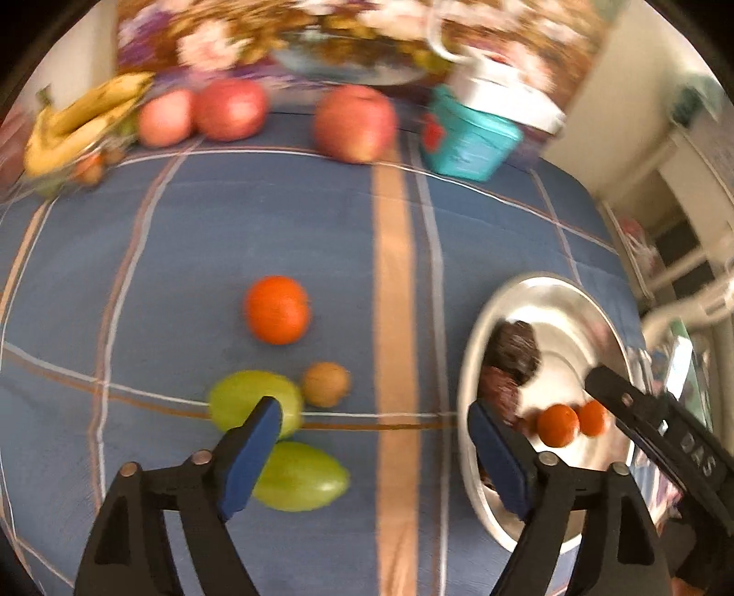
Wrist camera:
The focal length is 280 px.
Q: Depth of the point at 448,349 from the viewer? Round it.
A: around 0.19 metres
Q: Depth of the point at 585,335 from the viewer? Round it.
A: around 0.22 metres
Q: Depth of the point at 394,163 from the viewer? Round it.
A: around 0.24 metres
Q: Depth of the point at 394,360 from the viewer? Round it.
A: around 0.18 metres
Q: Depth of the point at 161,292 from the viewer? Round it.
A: around 0.15 metres
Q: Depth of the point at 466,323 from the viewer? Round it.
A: around 0.20 metres
